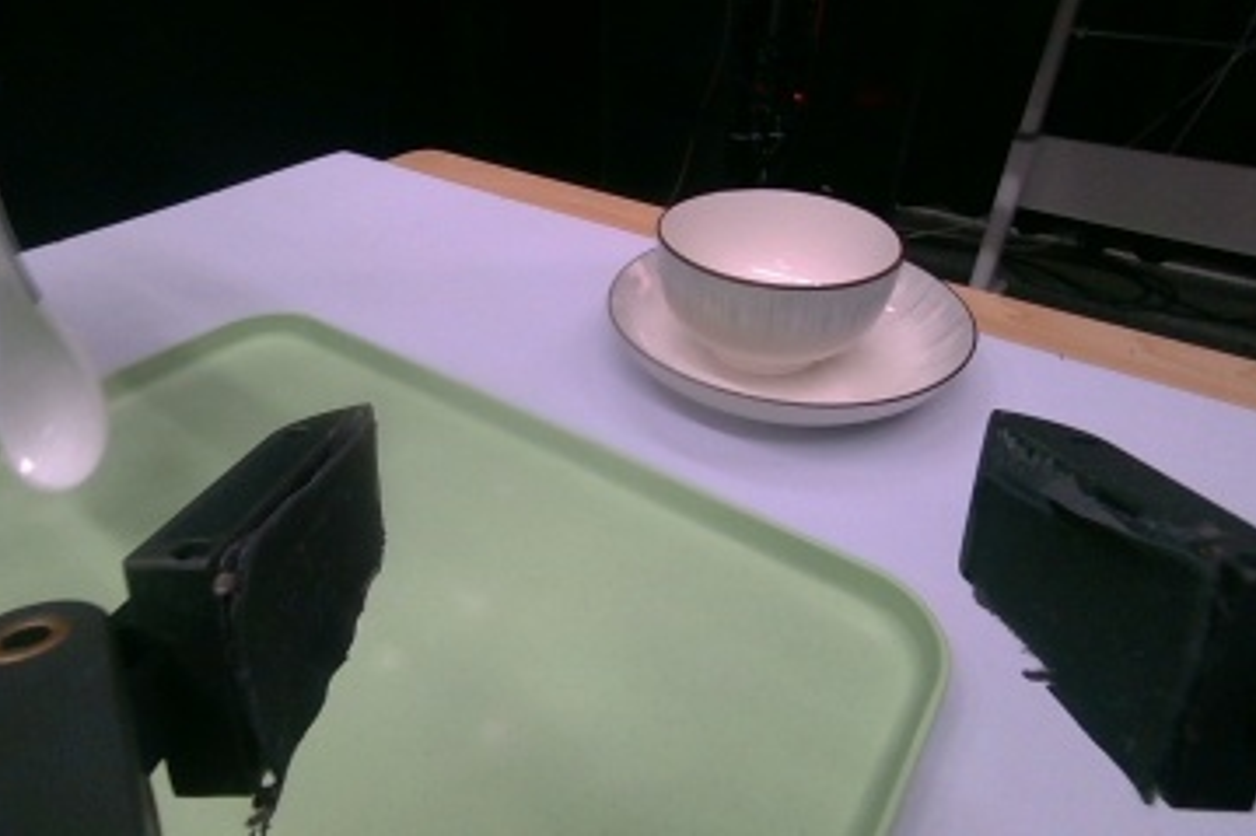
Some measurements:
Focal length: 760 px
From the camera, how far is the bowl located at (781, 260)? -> ~39.8 cm
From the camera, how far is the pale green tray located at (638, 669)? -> ~24.6 cm
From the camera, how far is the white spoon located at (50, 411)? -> ~25.9 cm
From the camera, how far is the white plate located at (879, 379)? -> ~36.6 cm
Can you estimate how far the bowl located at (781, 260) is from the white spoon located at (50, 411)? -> ~32.6 cm
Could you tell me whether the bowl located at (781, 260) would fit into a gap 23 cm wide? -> yes
